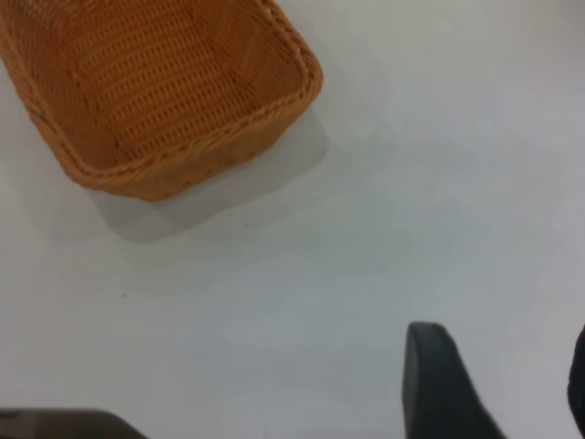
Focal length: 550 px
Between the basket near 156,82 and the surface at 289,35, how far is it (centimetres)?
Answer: roughly 15 cm
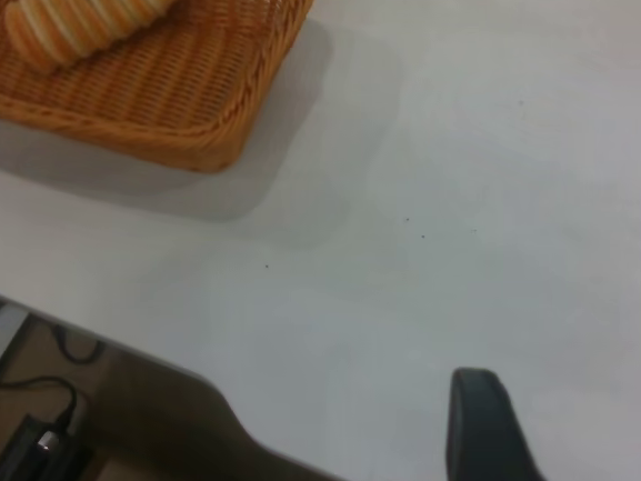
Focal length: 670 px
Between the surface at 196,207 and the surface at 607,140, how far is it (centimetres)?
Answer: roughly 30 cm
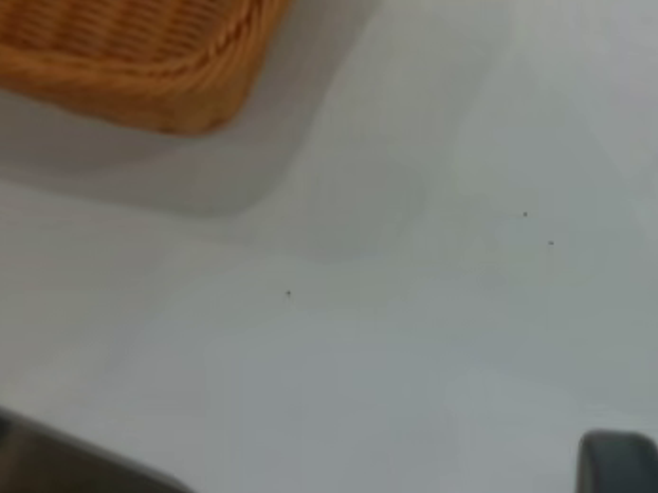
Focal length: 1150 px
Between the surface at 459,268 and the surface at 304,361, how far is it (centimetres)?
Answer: roughly 7 cm
